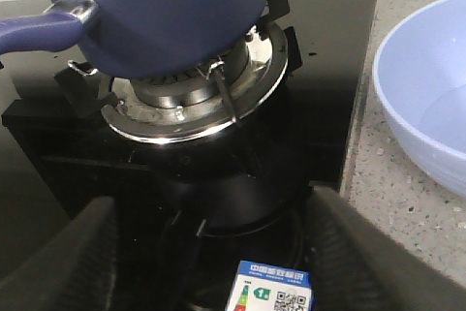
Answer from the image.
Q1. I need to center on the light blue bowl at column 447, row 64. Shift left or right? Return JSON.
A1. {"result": "right"}

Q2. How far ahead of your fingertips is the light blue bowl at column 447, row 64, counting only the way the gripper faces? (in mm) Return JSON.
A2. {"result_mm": 189}

